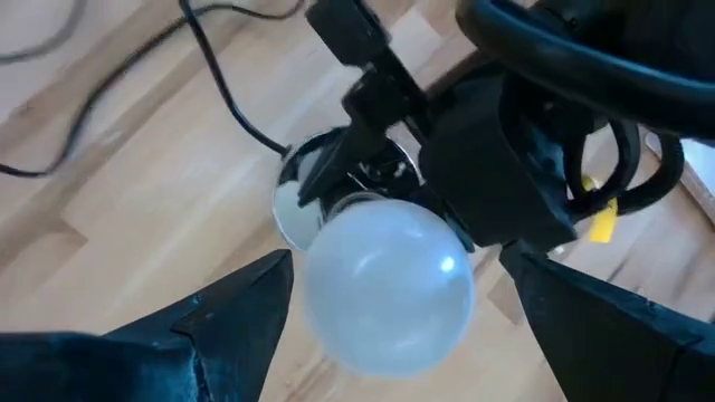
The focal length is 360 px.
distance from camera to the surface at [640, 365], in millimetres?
about 62 mm
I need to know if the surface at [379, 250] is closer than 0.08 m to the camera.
nope
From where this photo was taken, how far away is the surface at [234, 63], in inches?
about 10.4 in
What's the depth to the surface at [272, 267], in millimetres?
about 91 mm
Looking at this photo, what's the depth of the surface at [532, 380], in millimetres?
about 329 mm
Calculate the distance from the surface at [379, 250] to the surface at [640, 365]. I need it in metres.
about 0.063 m
